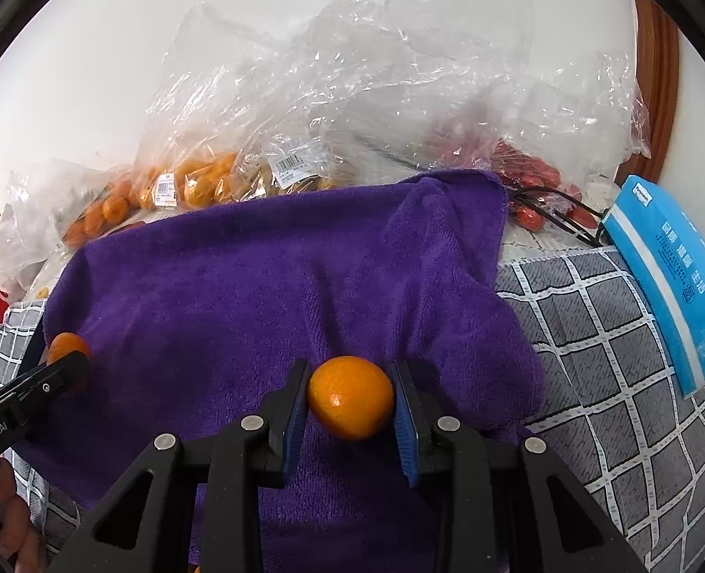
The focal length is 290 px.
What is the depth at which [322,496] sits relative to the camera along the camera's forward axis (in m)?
0.096

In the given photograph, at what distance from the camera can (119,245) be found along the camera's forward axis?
0.199 m

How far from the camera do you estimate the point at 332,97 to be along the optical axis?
18.8cm

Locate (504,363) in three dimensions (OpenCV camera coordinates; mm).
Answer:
(54, 27, 92)

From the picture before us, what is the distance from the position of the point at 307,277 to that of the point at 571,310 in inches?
6.57

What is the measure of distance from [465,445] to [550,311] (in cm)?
12.4

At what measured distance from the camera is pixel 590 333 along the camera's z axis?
130 millimetres

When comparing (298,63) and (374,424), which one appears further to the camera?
(298,63)

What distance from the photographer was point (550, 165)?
21.8cm

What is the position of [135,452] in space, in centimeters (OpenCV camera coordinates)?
(-11.9, 9.0, 10.7)

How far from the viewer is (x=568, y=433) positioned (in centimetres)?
9.4

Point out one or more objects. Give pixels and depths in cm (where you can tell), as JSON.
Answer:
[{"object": "grey checked cloth", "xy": [601, 351]}, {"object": "purple towel", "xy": [259, 284], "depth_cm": 18.1}, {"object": "blue packet", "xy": [672, 275]}]

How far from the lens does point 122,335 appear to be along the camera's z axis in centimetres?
16.1

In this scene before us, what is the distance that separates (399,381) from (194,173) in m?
0.276

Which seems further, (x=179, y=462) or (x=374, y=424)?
(x=374, y=424)

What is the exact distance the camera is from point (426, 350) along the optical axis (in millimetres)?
131

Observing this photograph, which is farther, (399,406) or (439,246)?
(439,246)

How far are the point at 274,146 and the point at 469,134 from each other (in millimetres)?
160
